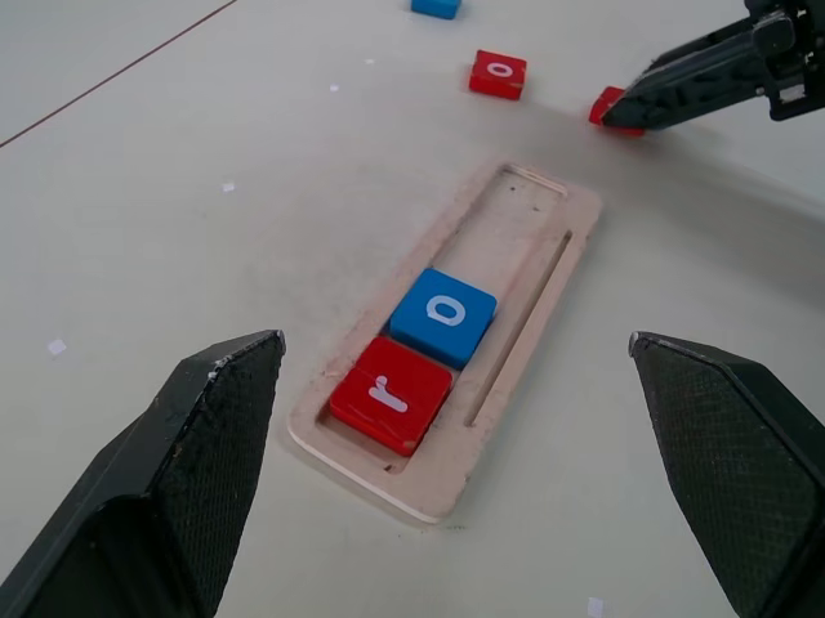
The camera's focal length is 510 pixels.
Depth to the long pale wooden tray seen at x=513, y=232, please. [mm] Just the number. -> 221
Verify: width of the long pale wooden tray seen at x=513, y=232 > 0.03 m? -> Yes.
